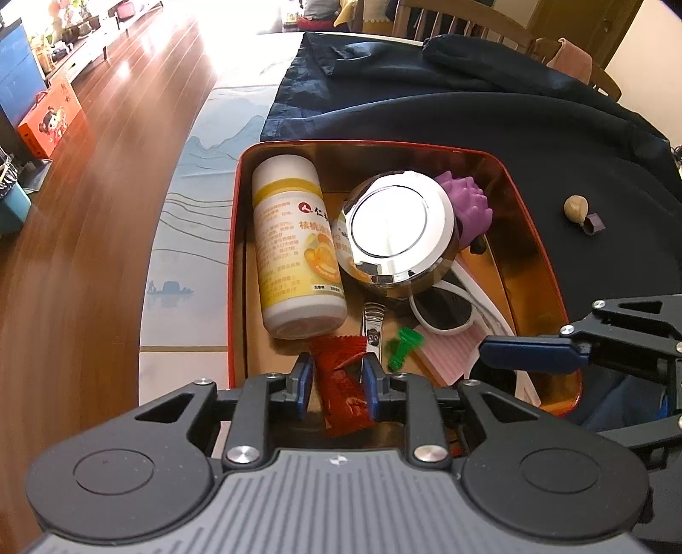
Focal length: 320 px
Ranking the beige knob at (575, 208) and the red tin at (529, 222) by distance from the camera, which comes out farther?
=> beige knob
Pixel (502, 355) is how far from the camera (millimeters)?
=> 144
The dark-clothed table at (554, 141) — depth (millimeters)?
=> 315
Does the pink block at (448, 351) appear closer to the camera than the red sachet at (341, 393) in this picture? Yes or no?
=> No
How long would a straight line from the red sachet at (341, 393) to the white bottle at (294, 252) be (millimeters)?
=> 75
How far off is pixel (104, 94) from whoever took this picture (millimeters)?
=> 1445
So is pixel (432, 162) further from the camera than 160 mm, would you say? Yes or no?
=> Yes
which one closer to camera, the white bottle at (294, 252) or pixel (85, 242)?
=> white bottle at (294, 252)
